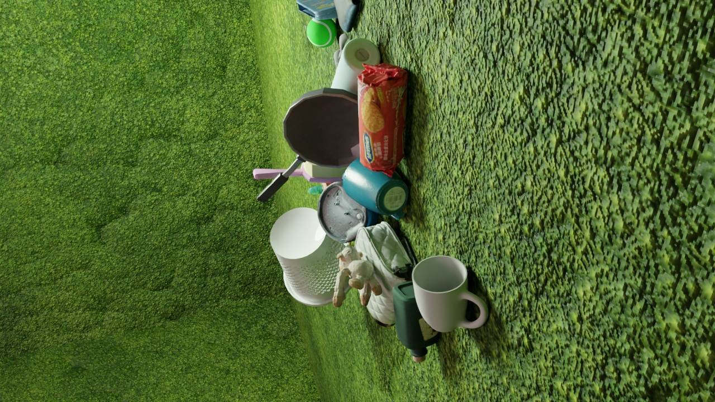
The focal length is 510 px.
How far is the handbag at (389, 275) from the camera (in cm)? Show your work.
Opposite edges: (376, 224), (393, 324)
True span parallel to the image plane ~ 18.8 cm
Span in pixels = sqrt((393 - 376)**2 + (324 - 224)**2) = 101 px
Distance from the camera = focal length * true span / span in pixels = 510 * 18.8 / 101 = 94.9 cm
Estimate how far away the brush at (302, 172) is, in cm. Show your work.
Opposite edges: (252, 172), (341, 177)
True span parallel to the image plane ~ 19.1 cm
Span in pixels = sqrt((341 - 252)**2 + (177 - 172)**2) = 89 px
Distance from the camera = focal length * true span / span in pixels = 510 * 19.1 / 89 = 109.4 cm
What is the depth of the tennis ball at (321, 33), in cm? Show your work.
Opposite edges: (306, 33), (336, 33)
True span parallel to the image plane ~ 6.5 cm
Span in pixels = 336 - 306 = 30 px
Distance from the camera = focal length * true span / span in pixels = 510 * 6.5 / 30 = 110.5 cm
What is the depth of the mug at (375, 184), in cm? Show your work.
Opposite edges: (342, 175), (406, 201)
True span parallel to the image plane ~ 11.9 cm
Span in pixels = sqrt((406 - 342)**2 + (201 - 175)**2) = 69 px
Distance from the camera = focal length * true span / span in pixels = 510 * 11.9 / 69 = 88.0 cm
